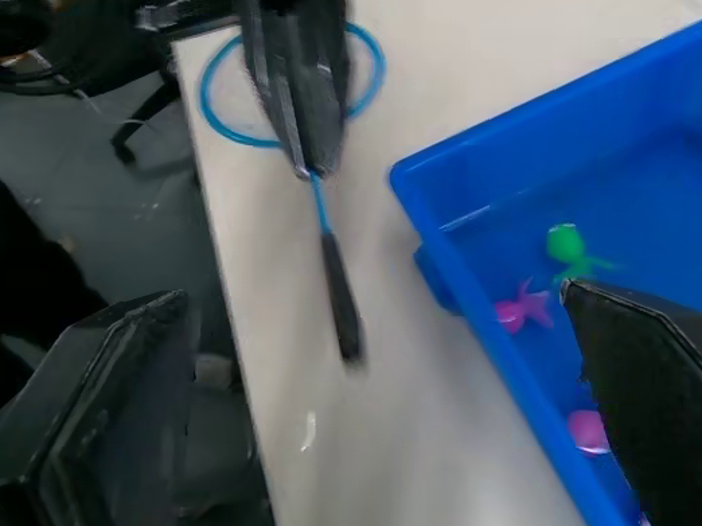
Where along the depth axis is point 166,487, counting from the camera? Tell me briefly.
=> Looking through the camera, point 166,487 is about 7.8 centimeters away.
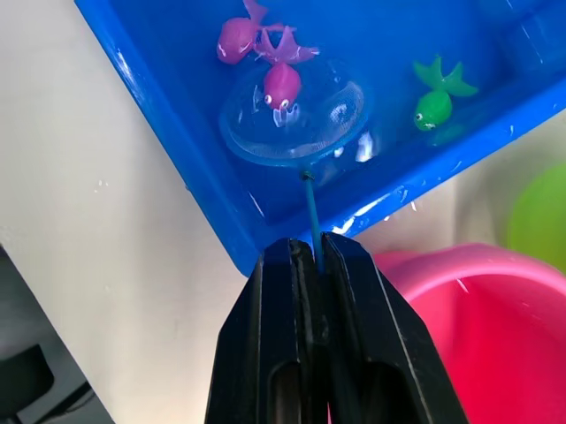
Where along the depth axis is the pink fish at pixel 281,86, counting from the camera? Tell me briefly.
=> Looking through the camera, the pink fish at pixel 281,86 is about 16.9 centimeters away.
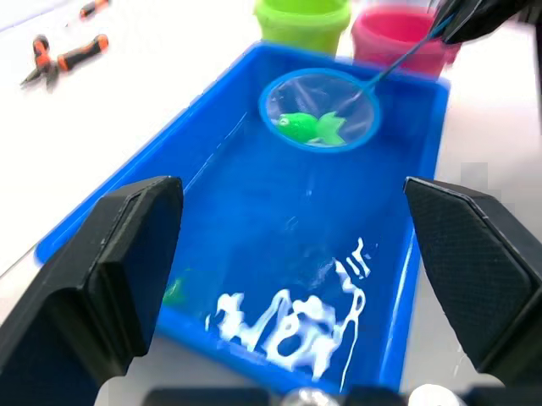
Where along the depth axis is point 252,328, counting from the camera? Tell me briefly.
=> Looking through the camera, point 252,328 is about 21.1 centimeters away.
